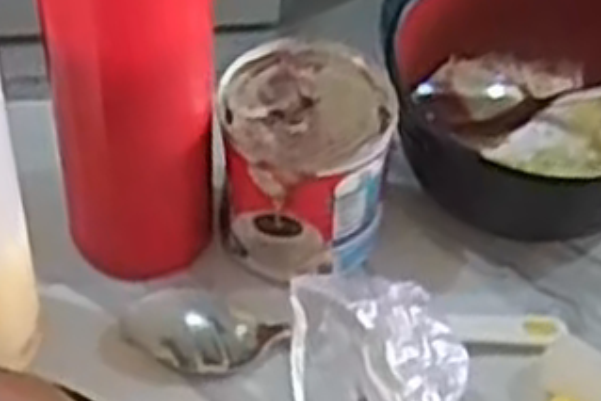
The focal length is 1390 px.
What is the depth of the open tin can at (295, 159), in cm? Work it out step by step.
Edges: (287, 37), (287, 281)
Actual size ≈ 10.5 cm
Size in the image = 281 − 37 = 244 px
Depth = focal length × actual size ÷ size in the image = 1390 × 10.5 ÷ 244 = 59.8 cm
